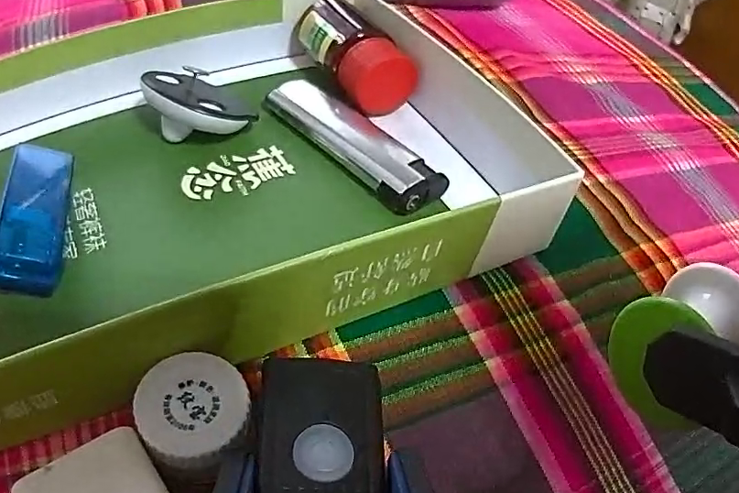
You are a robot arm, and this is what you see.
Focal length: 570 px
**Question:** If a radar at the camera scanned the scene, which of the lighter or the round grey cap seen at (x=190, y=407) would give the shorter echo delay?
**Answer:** The round grey cap.

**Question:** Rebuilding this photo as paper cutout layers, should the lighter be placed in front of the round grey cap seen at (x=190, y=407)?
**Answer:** No.

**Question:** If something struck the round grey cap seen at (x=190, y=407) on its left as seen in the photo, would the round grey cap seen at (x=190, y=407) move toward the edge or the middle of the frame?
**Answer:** The middle.

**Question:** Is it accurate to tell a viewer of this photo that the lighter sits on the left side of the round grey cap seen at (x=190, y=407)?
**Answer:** No.

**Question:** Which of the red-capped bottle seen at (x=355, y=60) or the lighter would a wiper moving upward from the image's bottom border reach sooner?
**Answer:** The lighter.

